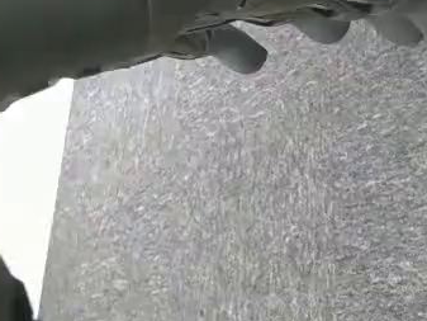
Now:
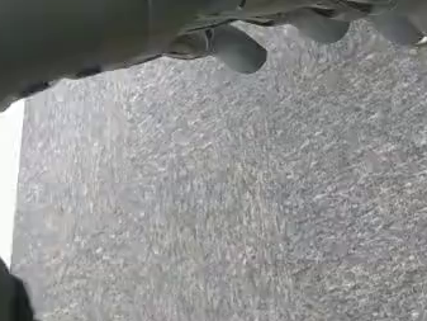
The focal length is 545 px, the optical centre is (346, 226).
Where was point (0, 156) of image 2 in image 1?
[48, 105]
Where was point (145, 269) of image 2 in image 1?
[185, 233]
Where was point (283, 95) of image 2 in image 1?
[343, 71]
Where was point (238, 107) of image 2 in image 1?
[295, 78]
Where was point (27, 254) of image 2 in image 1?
[71, 203]
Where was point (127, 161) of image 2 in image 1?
[175, 121]
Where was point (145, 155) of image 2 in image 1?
[194, 117]
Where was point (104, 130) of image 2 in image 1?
[155, 86]
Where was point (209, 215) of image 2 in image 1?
[255, 187]
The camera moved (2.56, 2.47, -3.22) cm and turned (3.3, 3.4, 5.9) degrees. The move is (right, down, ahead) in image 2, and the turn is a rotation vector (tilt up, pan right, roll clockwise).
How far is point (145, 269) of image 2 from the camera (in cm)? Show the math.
Same point in image 1: (185, 233)
Lens distortion: small
Corrected for the turn = (185, 233) rotated by (-3.3, -3.4, -5.9) degrees = (152, 283)
Disparity in y = 283 - 269 = 14 px
Pixels from centre = 283 - 226 = 57 px
Depth = (focal length · move down - pixels from centre · move ahead) / disparity = (545 · 2.47 - 57 · (-3.22)) / 14 = (1346.15 - (-183.54)) / 14 = 1529.69 / 14 = 109.3 cm
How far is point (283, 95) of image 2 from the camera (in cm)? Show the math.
Same point in image 1: (343, 71)
Lens distortion: small
Corrected for the turn = (343, 71) rotated by (-3.3, -3.4, -5.9) degrees = (297, 107)
Disparity in x = 297 - 283 = 14 px
Pixels from centre = 297 - 346 = -49 px
Depth = (focal length · move right - pixels from centre · move ahead) / disparity = (545 · 2.56 - (-49) · (-3.22)) / 14 = (1395.2 - 157.78) / 14 = 1237.42 / 14 = 88.4 cm
